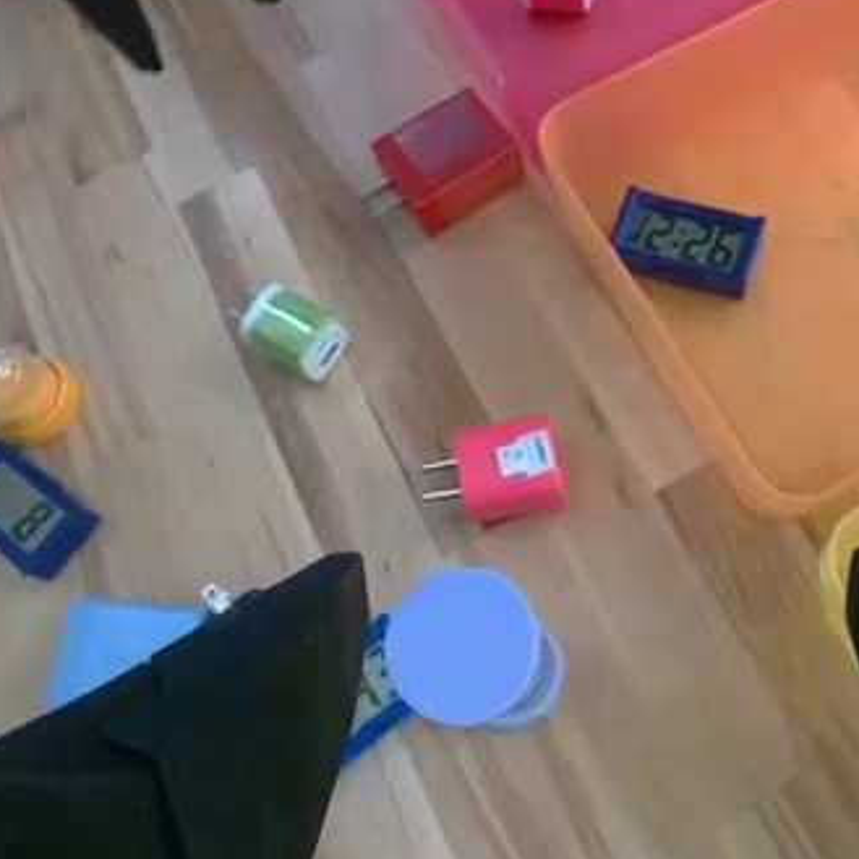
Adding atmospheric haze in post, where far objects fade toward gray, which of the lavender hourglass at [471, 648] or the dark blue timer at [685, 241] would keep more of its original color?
The lavender hourglass.

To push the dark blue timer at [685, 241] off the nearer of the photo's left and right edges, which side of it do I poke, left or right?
Left.

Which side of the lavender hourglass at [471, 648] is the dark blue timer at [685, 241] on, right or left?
Right.

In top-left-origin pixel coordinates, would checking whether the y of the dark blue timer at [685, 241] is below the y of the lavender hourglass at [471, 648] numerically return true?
Yes.

